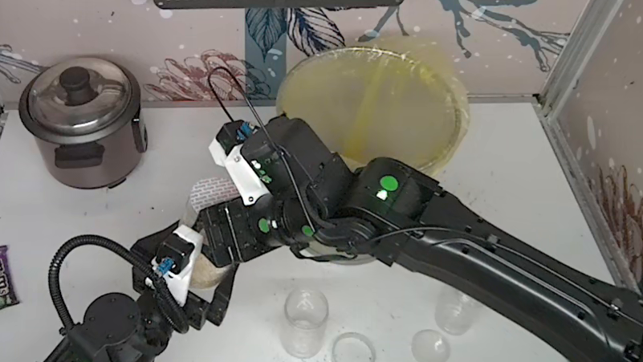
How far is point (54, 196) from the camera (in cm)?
109.6
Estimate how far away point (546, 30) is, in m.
1.147
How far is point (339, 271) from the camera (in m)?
0.986
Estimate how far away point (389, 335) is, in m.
0.918
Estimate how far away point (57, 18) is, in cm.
111.9
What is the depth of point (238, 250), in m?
0.608
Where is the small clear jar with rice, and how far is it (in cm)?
(306, 308), 84.8 cm
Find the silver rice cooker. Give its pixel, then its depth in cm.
(82, 114), 99.4 cm
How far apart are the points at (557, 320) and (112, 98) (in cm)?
75.5
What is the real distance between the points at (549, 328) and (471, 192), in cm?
66.0
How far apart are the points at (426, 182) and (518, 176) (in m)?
0.714
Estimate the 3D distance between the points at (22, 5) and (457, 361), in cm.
97.2
